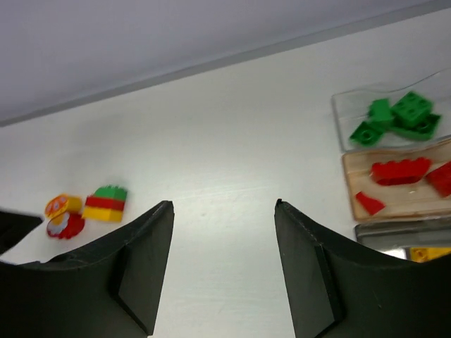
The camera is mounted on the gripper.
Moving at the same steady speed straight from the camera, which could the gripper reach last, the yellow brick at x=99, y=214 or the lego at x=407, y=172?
The yellow brick.
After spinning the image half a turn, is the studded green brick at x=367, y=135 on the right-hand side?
No.
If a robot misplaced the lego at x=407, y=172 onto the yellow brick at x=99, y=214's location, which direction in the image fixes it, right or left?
Right.
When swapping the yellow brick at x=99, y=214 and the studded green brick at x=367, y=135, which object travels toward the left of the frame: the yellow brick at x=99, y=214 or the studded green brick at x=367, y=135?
The studded green brick.
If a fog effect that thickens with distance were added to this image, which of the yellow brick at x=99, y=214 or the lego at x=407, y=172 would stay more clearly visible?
The lego.
